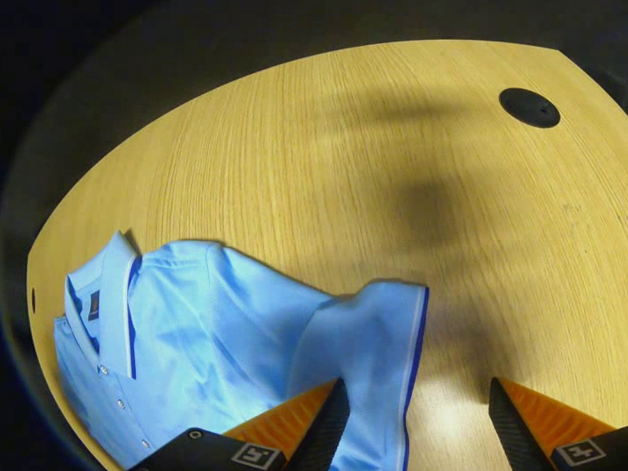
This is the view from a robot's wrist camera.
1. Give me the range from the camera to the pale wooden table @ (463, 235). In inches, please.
5.5
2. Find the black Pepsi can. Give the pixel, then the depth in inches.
black Pepsi can not found
